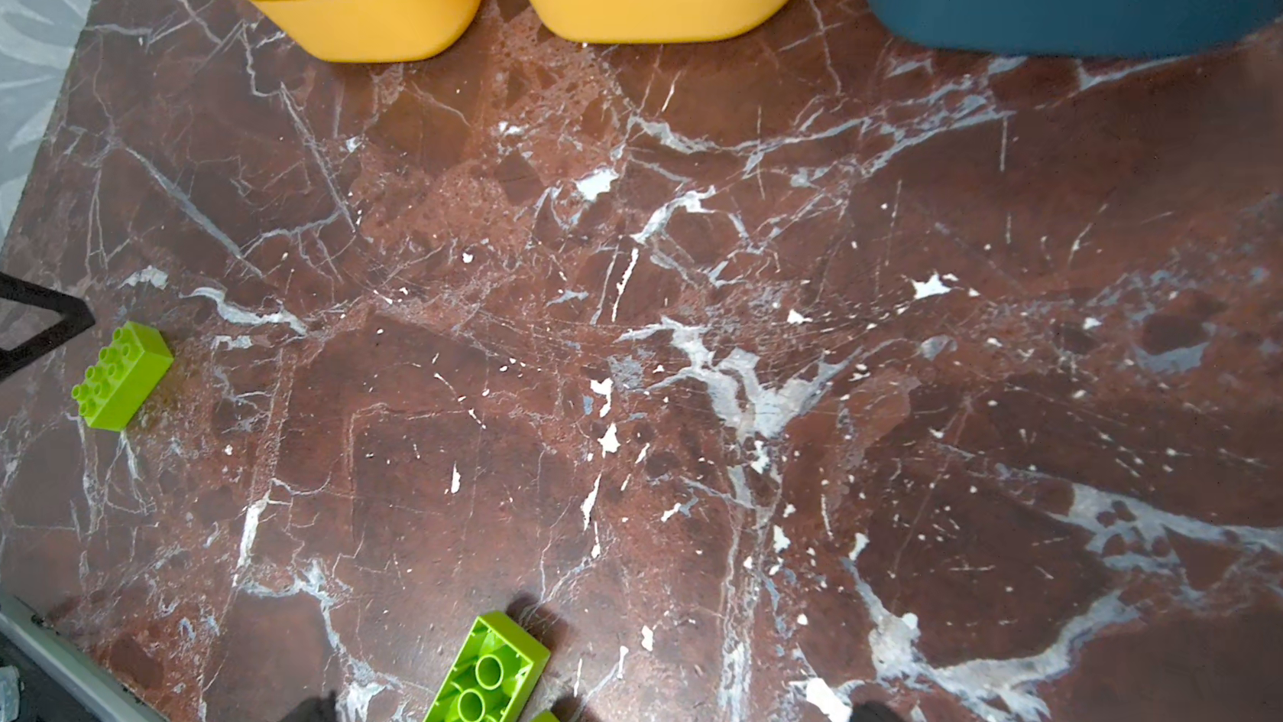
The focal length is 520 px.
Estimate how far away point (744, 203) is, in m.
0.236
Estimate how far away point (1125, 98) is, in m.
0.193
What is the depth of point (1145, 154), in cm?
18.8
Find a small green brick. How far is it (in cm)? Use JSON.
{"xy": [477, 707], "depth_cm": 22.5}
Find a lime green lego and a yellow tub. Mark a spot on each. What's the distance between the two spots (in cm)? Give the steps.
Lime green lego: pixel (137, 359), depth ≈ 33.7 cm
Yellow tub: pixel (595, 2), depth ≈ 23.9 cm
Difference in the image plane ≈ 32.8 cm
Depth difference = 33.7 - 23.9 = 9.8 cm
Distance = √(difference in the image plane² + depth difference²) = √(32.8² + 9.8²) = 34.2 cm
